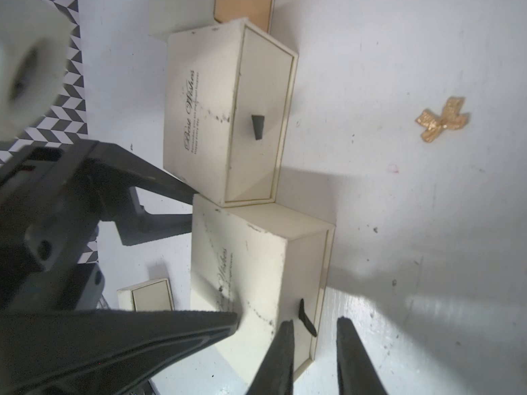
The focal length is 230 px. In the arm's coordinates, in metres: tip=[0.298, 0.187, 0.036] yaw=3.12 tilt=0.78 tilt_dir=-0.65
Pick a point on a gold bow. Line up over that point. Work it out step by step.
Gold bow: at (444, 120)
Spot straight below the gripper: (333, 305)
Offset right in the picture: about 0.044 m
Offset up in the picture: about 0.078 m
Picture right, in the arm's axes = (cos(yaw), sin(yaw)) = (cos(3.12), sin(3.12)) = (-1.000, 0.022)
Picture up, in the arm's axes = (-sin(yaw), cos(yaw)) = (-0.022, -1.000)
Move = offset right * picture right + offset up * picture up = 0.044 * (-1.000, 0.022) + 0.078 * (-0.022, -1.000) = (-0.046, -0.077) m
Goal = tip + move = (0.298, 0.187) + (-0.046, -0.077) = (0.252, 0.110) m
Distance to move = sqrt((-0.046)^2 + (-0.077)^2) = 0.090 m
Lined up to begin with (within 0.02 m)? 0.090 >= 0.02, so no
